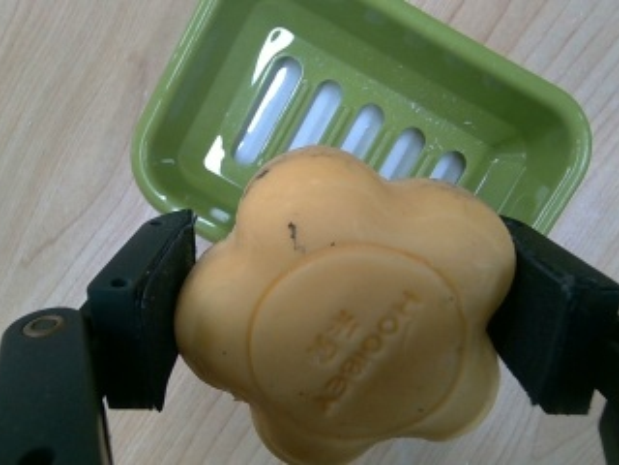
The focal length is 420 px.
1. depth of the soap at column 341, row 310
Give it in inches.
2.4 inches.
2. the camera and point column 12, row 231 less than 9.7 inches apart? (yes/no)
Yes.
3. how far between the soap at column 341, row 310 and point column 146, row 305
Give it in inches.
1.2 inches.
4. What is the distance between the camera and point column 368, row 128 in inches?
6.0 inches.
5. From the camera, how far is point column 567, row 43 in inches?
6.3 inches.
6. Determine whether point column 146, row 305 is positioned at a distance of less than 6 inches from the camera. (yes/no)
Yes.
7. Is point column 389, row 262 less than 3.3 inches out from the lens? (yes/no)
Yes.
